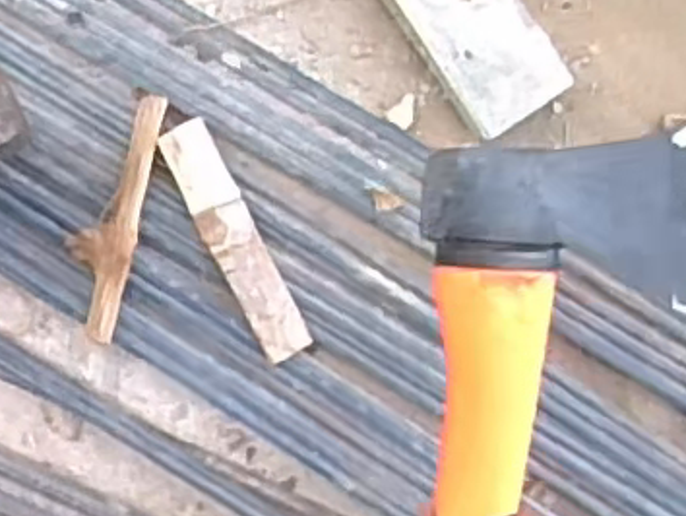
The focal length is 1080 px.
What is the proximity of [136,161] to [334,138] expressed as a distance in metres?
0.116

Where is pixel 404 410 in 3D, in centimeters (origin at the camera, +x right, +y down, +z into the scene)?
(3.3, 8.3, 59.6)

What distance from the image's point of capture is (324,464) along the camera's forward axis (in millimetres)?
582

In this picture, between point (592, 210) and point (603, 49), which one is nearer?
point (592, 210)

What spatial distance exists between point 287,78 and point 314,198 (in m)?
0.069

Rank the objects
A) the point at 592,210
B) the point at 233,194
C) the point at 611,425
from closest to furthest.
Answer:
the point at 592,210 → the point at 233,194 → the point at 611,425

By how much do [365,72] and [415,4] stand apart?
0.052 m

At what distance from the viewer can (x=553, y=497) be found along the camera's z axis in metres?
0.630

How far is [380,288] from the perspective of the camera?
23.92 inches

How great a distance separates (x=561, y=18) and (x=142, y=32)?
24.3 cm

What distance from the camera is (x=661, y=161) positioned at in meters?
0.424

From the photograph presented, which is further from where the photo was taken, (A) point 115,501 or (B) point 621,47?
(B) point 621,47

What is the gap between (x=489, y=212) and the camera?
1.484 ft

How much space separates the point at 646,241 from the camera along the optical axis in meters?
0.427

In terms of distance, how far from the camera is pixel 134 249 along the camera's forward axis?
1.864 ft

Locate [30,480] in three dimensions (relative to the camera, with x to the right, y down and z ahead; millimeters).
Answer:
(-166, 118, 559)

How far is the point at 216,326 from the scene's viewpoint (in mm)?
576

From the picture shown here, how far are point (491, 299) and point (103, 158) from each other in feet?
0.776

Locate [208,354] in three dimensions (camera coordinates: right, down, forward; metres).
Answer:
(-0.073, 0.052, 0.578)

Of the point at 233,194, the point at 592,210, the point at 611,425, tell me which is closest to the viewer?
the point at 592,210

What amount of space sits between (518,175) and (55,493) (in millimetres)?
296

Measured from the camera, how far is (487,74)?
1.946 ft

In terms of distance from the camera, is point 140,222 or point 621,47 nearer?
point 140,222
